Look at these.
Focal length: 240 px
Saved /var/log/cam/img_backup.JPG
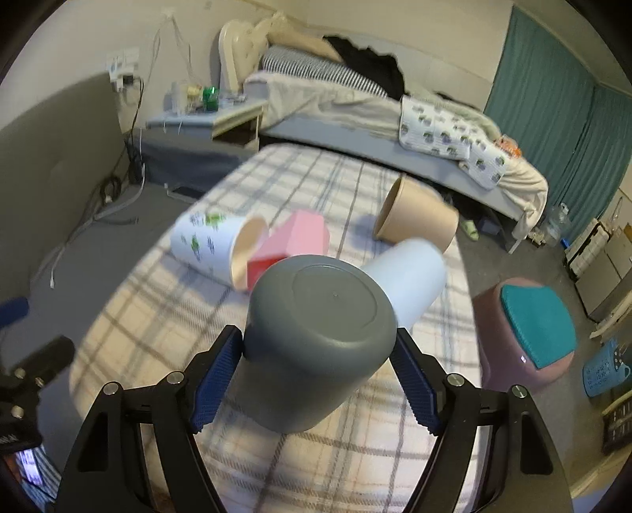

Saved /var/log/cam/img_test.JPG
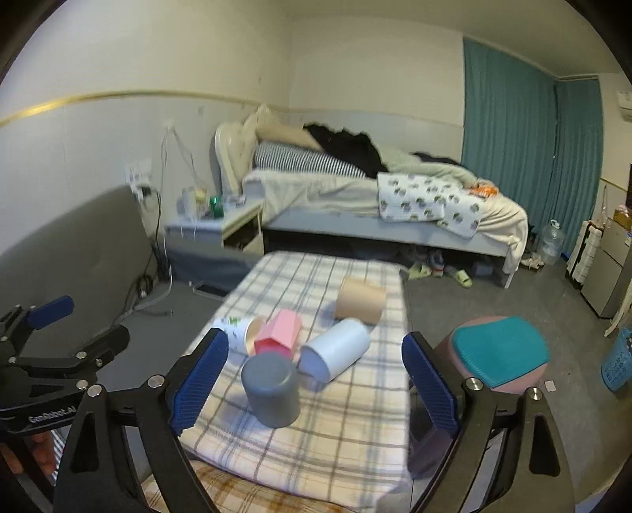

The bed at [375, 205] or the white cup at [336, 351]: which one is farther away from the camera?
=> the bed
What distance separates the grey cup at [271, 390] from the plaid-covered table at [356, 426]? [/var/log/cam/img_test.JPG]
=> 144 mm
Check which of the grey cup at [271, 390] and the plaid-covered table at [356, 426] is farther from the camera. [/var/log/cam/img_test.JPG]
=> the plaid-covered table
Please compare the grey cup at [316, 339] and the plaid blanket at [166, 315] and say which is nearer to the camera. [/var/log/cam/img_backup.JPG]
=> the grey cup
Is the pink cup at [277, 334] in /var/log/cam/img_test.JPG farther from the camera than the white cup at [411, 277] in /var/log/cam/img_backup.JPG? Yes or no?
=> yes
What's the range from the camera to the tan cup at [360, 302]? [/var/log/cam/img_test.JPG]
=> 442 mm
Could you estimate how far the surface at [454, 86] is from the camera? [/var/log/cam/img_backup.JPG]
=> 1722 mm
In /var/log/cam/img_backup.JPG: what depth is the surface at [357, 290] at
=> 107 mm
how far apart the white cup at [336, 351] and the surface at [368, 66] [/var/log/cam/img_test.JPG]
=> 2994 mm
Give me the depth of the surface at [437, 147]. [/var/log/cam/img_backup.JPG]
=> 1047 mm
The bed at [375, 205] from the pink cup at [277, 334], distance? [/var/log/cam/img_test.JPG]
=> 1198 mm
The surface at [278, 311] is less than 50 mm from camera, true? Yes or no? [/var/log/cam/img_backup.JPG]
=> no
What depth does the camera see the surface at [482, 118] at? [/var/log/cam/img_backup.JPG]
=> 1145 mm
